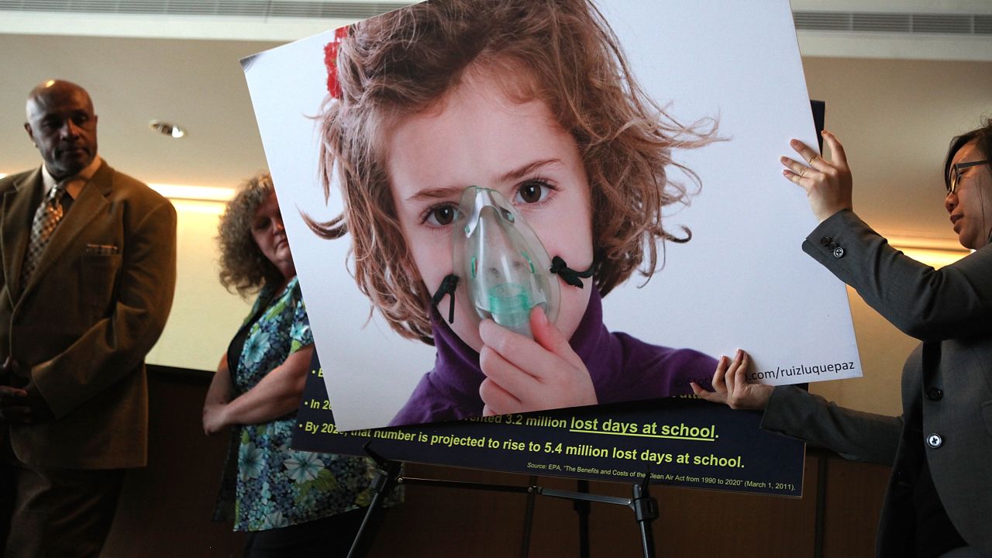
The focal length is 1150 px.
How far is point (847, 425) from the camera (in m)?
2.271
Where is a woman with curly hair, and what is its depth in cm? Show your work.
Pixel: (272, 398)
Edge pixels: (248, 180), (298, 553)
Apparent size = sqrt((298 - 248)^2 + (553 - 180)^2) = 376 px
Real size ≈ 91.6 cm
Distance = focal length * real size / apparent size = 1150 * 91.6 / 376 = 280.2 cm
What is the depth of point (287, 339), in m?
2.900
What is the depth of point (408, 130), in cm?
239.3
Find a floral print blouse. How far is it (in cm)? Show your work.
Pixel: (268, 443)
Edge pixels: (266, 286), (294, 525)
Apparent size = sqrt((294 - 266)^2 + (525 - 286)^2) = 241 px
Real size ≈ 56.8 cm
Distance = focal length * real size / apparent size = 1150 * 56.8 / 241 = 271.0 cm
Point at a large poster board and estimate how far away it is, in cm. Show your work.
Pixel: (583, 444)
Edge pixels: (297, 428), (800, 456)
Apparent size = sqrt((800 - 297)^2 + (456 - 428)^2) = 504 px
Real size ≈ 101.9 cm
Distance = focal length * real size / apparent size = 1150 * 101.9 / 504 = 232.5 cm
